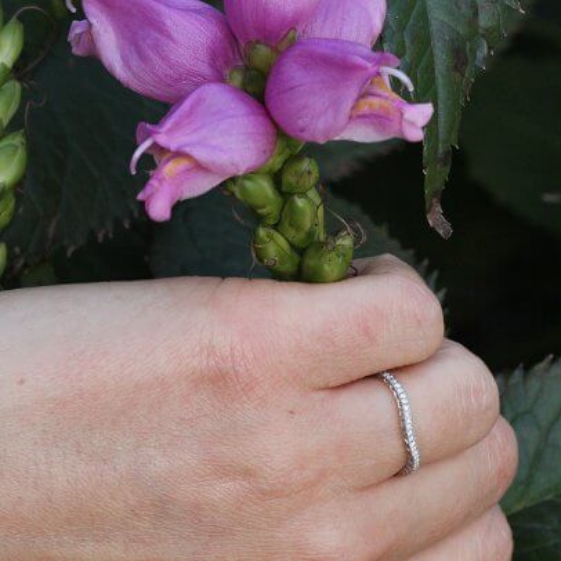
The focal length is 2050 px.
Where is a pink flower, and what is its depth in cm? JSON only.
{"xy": [341, 94], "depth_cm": 34.6}
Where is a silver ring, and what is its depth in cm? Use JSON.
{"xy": [404, 423], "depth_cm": 38.3}
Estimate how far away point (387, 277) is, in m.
0.382
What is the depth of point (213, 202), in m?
0.485
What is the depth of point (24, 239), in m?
0.456
